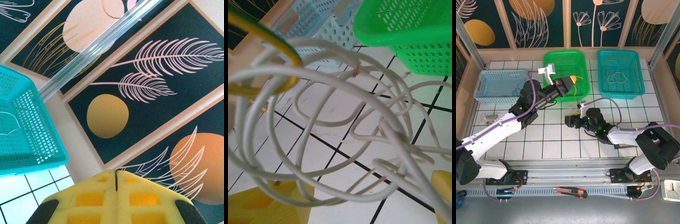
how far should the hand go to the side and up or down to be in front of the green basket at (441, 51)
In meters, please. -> Right 0.068 metres, up 0.047 metres.
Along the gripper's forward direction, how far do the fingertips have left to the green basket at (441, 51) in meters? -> 0.114 metres.
